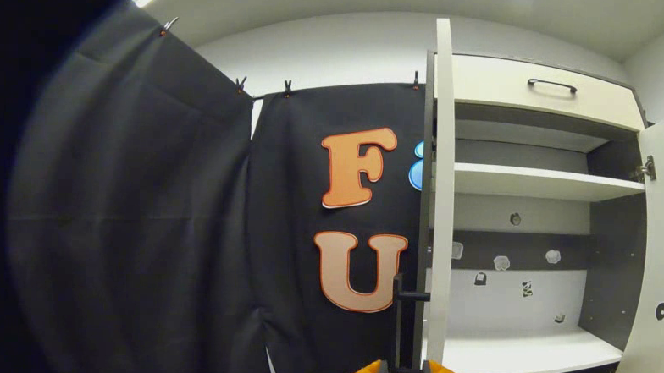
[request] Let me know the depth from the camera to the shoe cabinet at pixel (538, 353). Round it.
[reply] ~35 centimeters.
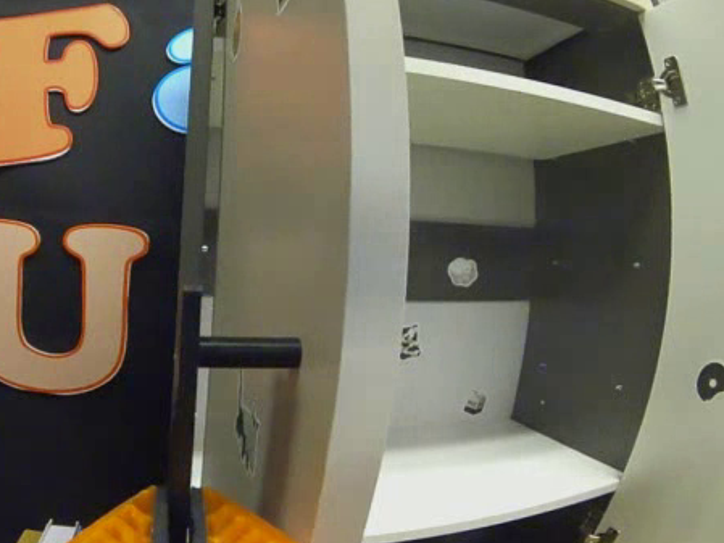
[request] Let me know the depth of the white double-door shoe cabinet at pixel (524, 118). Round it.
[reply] ~52 centimeters.
